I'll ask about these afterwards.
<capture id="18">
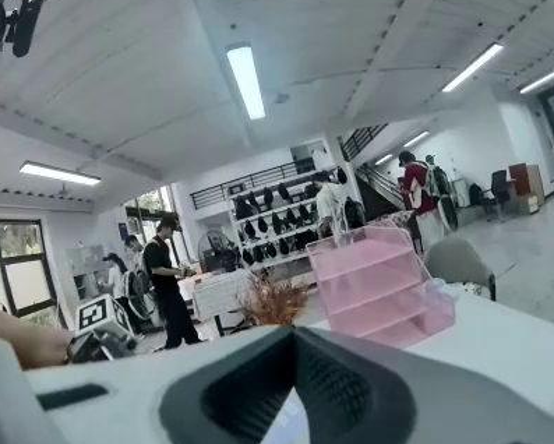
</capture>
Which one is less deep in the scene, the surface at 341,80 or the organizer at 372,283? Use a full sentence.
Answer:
Looking at the surface at 341,80 and the organizer at 372,283, what sits nearer the lens is the organizer at 372,283.
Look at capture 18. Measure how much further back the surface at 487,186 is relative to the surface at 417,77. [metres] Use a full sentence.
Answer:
Relative to the camera, the surface at 487,186 is deeper than the surface at 417,77 by 0.78 meters.
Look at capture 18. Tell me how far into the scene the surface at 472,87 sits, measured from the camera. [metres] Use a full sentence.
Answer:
The camera's distance to the surface at 472,87 comes out to 2.83 meters.
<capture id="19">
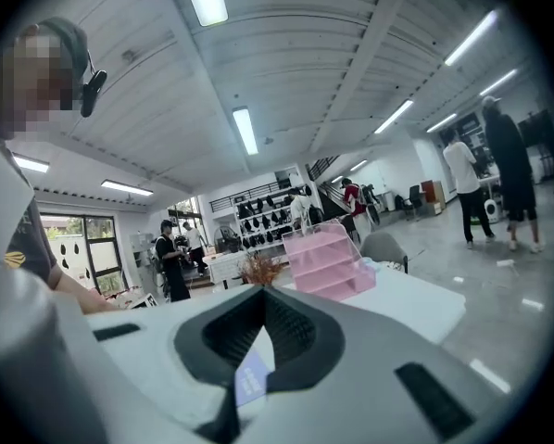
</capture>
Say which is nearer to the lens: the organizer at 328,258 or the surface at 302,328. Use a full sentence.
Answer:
In the depth comparison of the organizer at 328,258 and the surface at 302,328, the closer one is the surface at 302,328.
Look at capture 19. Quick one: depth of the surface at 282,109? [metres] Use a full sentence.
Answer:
Looking through the camera, the surface at 282,109 is about 1.91 meters away.
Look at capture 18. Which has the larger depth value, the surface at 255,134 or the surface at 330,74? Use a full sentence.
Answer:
In terms of distance to the camera, between the surface at 255,134 and the surface at 330,74 the larger belongs to the surface at 255,134.
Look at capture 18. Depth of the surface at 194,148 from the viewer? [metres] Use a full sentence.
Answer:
From the lens, the surface at 194,148 is about 3.45 meters away.
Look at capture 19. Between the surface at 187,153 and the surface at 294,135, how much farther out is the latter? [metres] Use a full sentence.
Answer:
Taking the surface at 187,153 as the reference, the surface at 294,135 is farther away by 0.61 meters.
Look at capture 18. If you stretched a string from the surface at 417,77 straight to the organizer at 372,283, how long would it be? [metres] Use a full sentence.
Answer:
Measured in 3D, the distance from the surface at 417,77 to the organizer at 372,283 is 3.90 meters.
